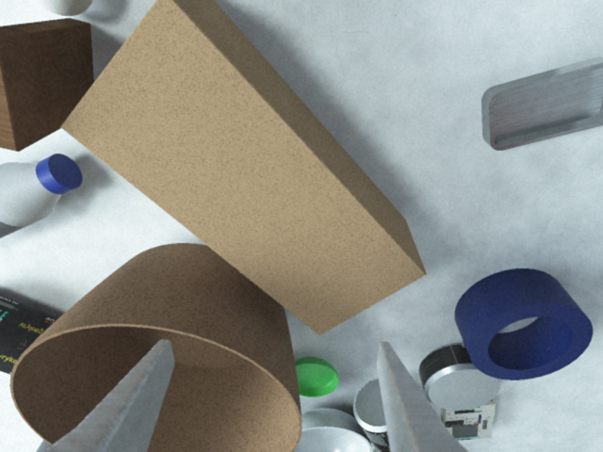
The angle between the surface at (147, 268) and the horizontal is 78 deg.
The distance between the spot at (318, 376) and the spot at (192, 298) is 250 millimetres.
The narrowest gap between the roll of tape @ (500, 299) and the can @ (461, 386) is 4 millimetres.
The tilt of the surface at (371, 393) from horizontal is 90 deg.
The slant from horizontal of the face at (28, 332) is 75 deg.
